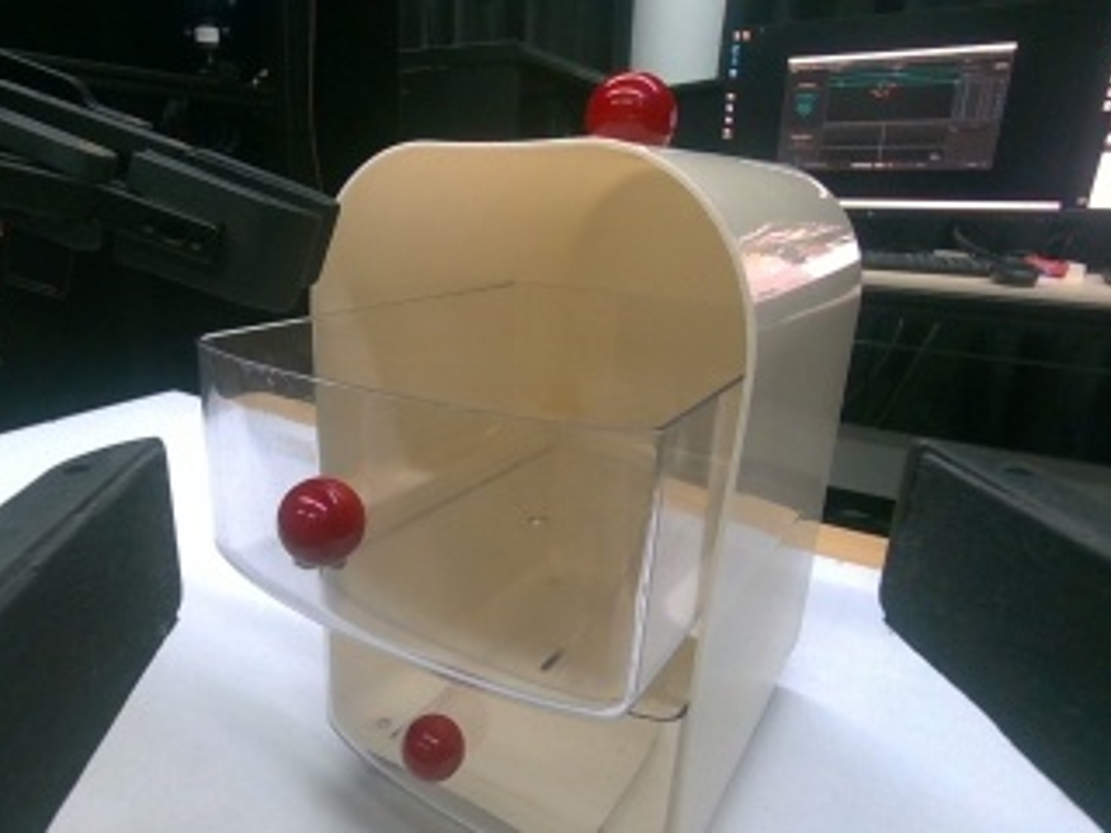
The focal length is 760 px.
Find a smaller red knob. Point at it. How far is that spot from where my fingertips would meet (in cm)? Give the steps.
Where the fingertips would meet: at (505, 460), depth: about 11.2 cm
Smaller red knob: at (432, 744), depth: about 20.2 cm
Forward = object depth - fingertip depth = 20.2 - 11.2 = 9.0 cm
Right of the fingertips: about -1.2 cm
Down from the fingertips: about 8.1 cm
Straight-line distance = sqrt(forward^2 + right^2 + down^2) = sqrt(9.0^2 + (-1.2)^2 + 8.1^2) = 12.2 cm
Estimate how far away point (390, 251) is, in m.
0.242
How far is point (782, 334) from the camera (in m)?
0.172
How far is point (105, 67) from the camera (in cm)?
122.4
